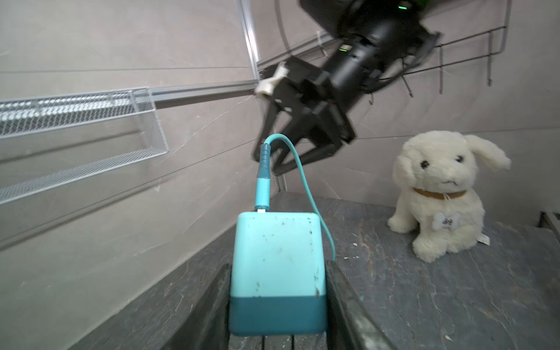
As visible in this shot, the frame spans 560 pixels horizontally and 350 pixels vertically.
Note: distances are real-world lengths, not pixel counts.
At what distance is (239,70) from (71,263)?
26.03 inches

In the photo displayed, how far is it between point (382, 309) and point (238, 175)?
54.7 centimetres

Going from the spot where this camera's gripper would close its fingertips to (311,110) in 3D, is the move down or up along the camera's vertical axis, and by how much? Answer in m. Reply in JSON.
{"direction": "up", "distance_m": 0.098}

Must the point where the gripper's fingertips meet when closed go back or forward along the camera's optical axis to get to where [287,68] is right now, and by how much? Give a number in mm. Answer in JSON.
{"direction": "forward", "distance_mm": 102}

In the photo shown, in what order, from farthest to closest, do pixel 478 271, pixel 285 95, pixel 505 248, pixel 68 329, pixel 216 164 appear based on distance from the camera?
pixel 216 164, pixel 68 329, pixel 505 248, pixel 478 271, pixel 285 95

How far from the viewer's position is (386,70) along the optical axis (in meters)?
0.198

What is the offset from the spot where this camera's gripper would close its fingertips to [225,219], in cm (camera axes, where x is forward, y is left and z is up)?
(58.2, 18.9, -12.2)

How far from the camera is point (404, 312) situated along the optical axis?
12.03 inches

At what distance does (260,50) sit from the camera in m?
0.736

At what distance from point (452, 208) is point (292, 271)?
0.417m

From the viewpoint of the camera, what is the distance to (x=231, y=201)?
695mm

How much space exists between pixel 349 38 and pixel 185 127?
0.503m

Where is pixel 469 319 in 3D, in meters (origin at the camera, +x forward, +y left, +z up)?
(0.279, -0.270, -0.206)

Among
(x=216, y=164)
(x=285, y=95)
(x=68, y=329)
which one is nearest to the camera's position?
(x=285, y=95)

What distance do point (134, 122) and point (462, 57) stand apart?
764mm

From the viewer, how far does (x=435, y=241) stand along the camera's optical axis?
1.219 feet

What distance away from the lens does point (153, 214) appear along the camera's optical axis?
512mm

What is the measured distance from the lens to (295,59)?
0.193 metres

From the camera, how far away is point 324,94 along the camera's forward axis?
17.5cm

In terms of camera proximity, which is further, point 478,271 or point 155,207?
point 155,207

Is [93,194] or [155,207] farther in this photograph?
[155,207]

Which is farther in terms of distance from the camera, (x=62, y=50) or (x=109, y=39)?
(x=109, y=39)

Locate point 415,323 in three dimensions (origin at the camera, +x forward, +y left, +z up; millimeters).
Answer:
(288, -200, -219)

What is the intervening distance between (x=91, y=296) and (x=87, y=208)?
0.181 meters

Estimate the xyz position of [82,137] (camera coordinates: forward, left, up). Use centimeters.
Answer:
(41.0, 41.6, 5.6)

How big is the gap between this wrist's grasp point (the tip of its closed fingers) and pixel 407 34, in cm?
22.7

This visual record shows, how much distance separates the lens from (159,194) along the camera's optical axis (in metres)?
0.522
